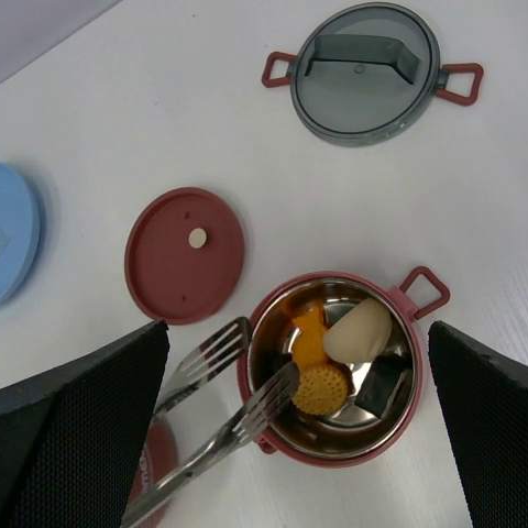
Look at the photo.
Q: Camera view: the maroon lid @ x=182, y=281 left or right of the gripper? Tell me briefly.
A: Left, as far as I can tell.
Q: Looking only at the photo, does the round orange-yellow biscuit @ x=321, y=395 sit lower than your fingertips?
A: Yes.
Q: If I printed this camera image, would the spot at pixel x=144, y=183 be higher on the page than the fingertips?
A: Yes.
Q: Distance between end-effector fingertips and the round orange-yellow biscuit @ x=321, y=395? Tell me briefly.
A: 22.5 centimeters from the fingertips.
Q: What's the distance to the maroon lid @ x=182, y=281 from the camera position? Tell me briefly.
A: About 45.0 centimeters.
